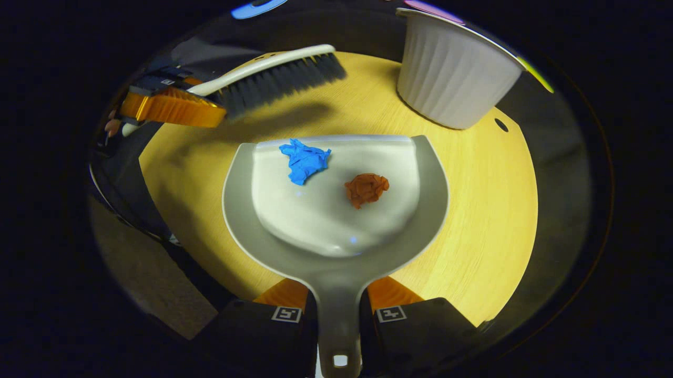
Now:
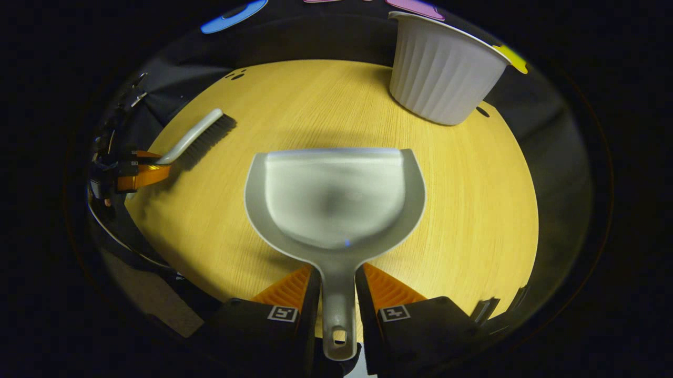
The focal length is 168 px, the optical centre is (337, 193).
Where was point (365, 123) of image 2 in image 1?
[360, 113]
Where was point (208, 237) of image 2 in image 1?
[201, 191]
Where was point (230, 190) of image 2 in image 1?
[229, 155]
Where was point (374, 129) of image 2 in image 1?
[366, 119]
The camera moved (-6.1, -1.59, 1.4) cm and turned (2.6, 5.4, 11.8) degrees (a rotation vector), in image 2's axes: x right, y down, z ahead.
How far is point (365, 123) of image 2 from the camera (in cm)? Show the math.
Same point in image 1: (360, 113)
Lens distortion: too large to triangulate
Depth ≈ 24.7 cm
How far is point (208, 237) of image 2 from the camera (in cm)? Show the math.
Same point in image 1: (201, 191)
Lens distortion: too large to triangulate
Depth ≈ 17.6 cm
